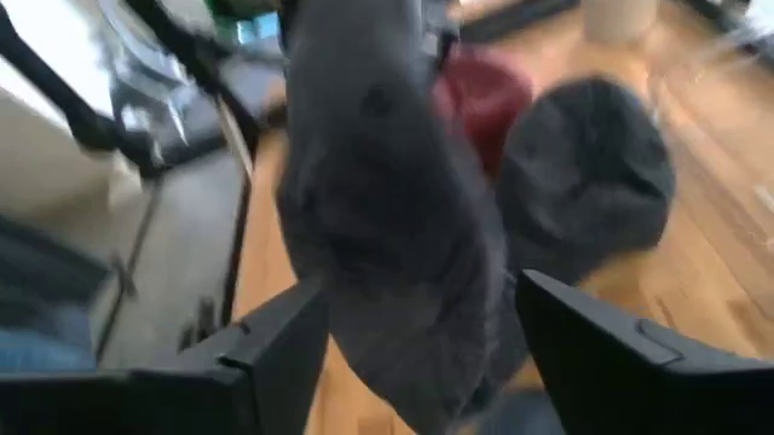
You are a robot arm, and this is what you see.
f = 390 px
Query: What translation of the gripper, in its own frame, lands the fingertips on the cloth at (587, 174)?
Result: 190 mm to the right, 42 mm down, 300 mm forward
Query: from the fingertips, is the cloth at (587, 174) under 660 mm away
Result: yes
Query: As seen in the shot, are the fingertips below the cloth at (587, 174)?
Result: yes
